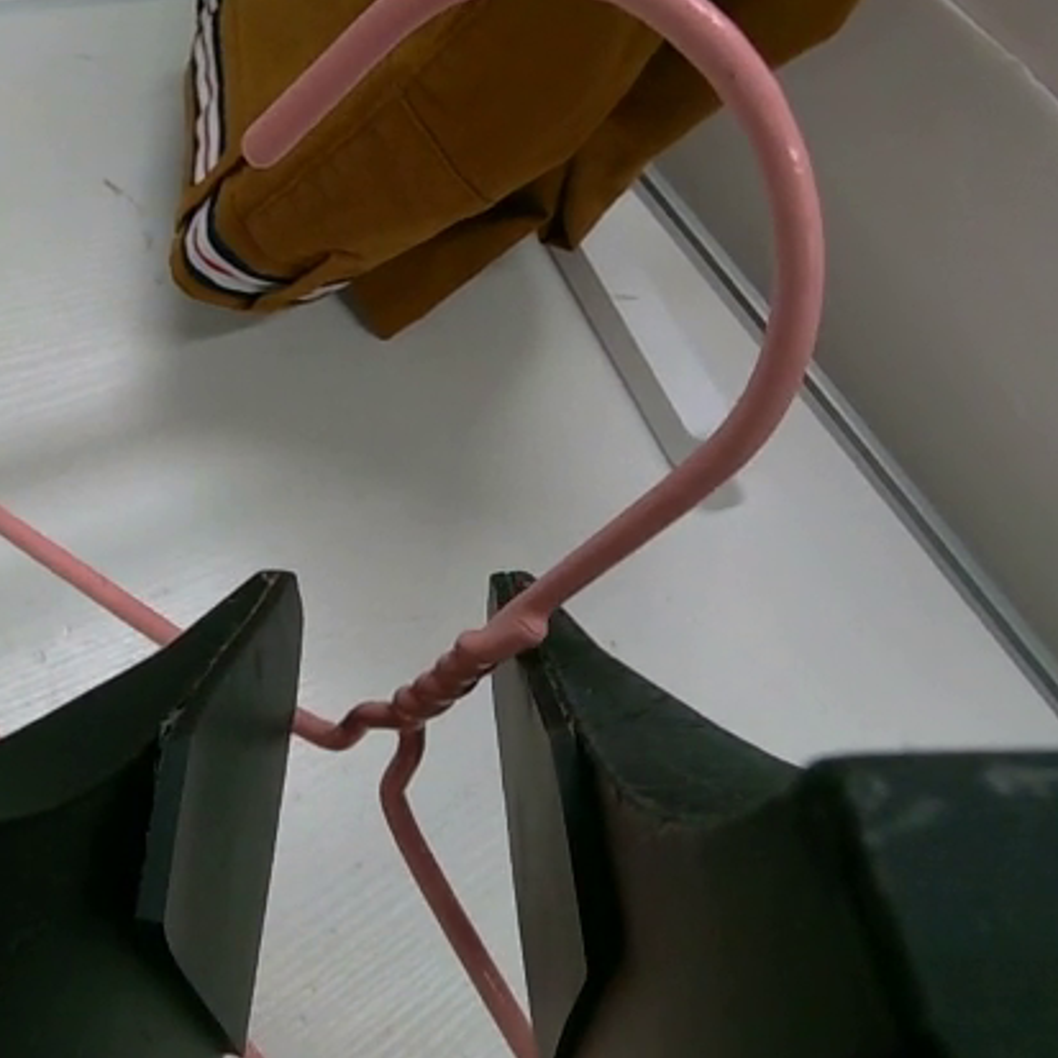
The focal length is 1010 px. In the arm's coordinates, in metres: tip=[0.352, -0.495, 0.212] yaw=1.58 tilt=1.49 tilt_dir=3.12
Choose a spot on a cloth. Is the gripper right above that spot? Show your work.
Cloth: at (526, 106)
Spot straight below the gripper: (215, 878)
Offset right in the image ≈ 0.044 m
Offset up in the image ≈ 0.166 m
Image right, in the arm's axes = (cos(yaw), sin(yaw)) = (cos(1.58), sin(1.58)) = (-0.009, 1.000)
Image up, in the arm's axes = (-sin(yaw), cos(yaw)) = (-1.000, -0.009)
Move = offset right · image right + offset up · image up = 0.044 · (-0.009, 1.000) + 0.166 · (-1.000, -0.009) = (-0.166, 0.043) m
New position = tip + move = (0.352, -0.495) + (-0.166, 0.043) = (0.186, -0.452) m
Length of the move = √((-0.166)² + 0.043²) = 0.171 m
Lined up (within 0.02 m)? 0.171 ≥ 0.02, so no
